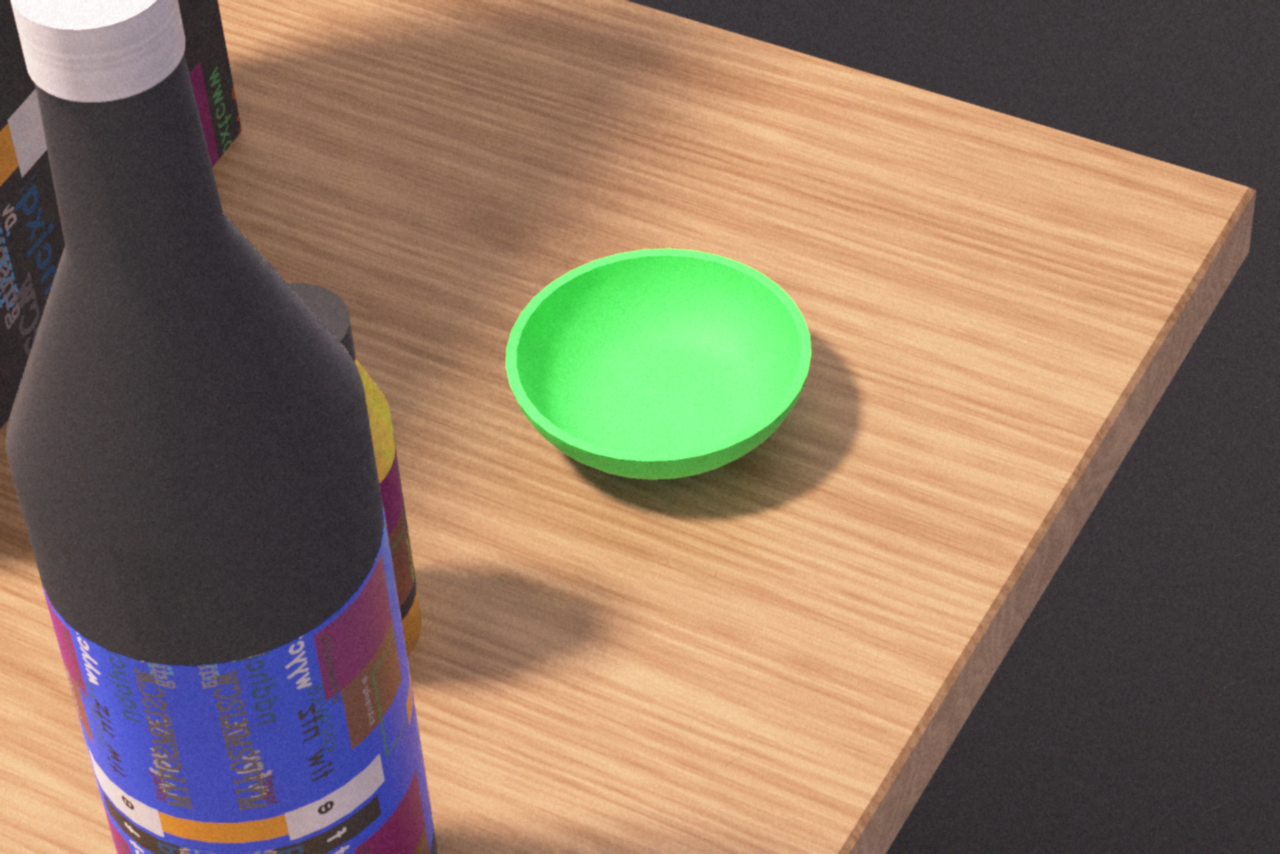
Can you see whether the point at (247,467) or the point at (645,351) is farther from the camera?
It's the point at (645,351).
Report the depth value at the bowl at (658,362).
92.1 cm, roughly.
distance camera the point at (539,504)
Close to 88.8 cm.
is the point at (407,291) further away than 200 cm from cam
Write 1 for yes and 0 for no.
0
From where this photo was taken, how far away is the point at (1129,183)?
About 97.3 cm.
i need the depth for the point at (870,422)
I'd say 90.4 cm.
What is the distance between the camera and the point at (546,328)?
About 91.4 cm from the camera.
